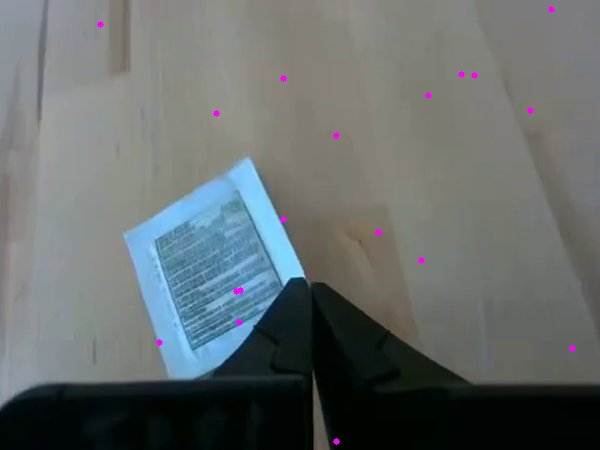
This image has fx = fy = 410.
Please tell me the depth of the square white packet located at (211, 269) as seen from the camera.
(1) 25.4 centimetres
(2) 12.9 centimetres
(2) 12.9 centimetres
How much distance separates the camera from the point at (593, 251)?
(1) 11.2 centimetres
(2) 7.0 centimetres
(1) 11.2 centimetres
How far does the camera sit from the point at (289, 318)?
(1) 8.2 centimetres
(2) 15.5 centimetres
(1) 8.2 centimetres
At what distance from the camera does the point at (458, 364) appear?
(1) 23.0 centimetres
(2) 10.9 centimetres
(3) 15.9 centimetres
(2) 10.9 centimetres
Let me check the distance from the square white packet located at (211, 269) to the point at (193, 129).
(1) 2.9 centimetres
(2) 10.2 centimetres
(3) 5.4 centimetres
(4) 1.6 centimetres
(3) 5.4 centimetres
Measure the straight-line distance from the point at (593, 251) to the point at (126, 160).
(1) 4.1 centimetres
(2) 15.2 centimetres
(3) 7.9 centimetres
(2) 15.2 centimetres
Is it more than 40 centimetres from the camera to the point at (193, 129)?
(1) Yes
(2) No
(2) No
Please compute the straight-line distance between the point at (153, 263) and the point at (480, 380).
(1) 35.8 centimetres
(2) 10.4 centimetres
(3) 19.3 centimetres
(2) 10.4 centimetres
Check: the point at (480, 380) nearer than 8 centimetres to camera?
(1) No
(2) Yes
(1) No
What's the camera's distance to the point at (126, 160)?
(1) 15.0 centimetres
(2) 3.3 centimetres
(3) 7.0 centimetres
(1) 15.0 centimetres
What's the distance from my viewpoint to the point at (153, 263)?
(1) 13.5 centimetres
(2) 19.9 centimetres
(1) 13.5 centimetres
